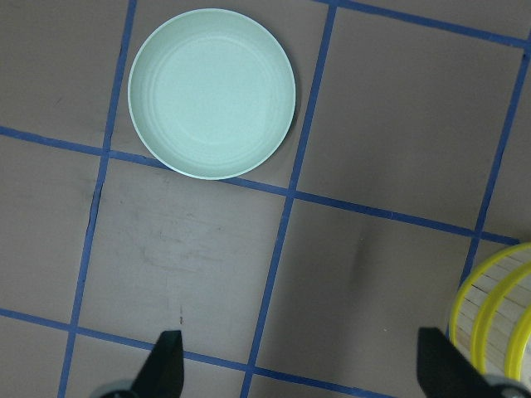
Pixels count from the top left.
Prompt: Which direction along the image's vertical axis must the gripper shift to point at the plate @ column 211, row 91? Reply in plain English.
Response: Direction: up.

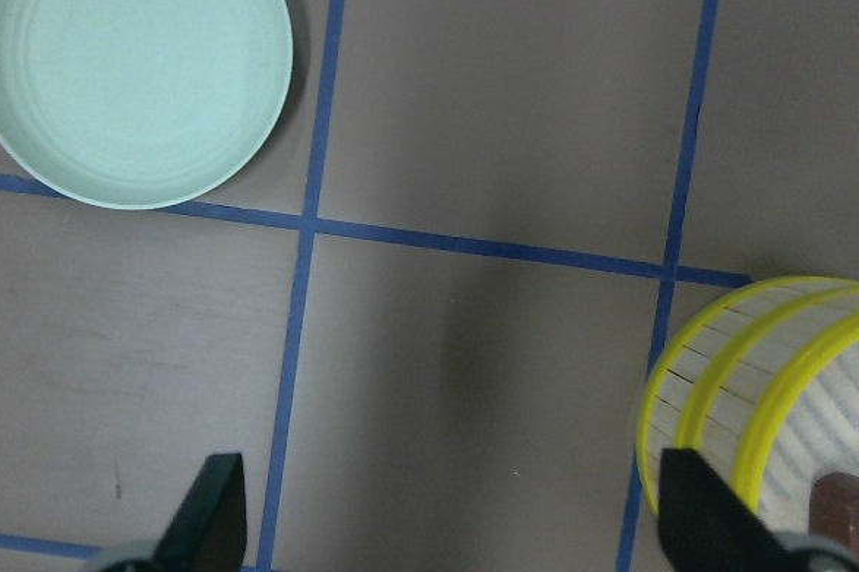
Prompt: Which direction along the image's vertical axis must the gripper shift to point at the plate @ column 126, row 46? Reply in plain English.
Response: Direction: up.

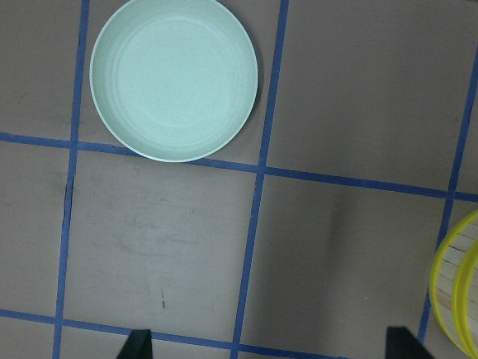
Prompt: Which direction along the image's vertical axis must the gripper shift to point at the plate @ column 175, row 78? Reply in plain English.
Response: Direction: up.

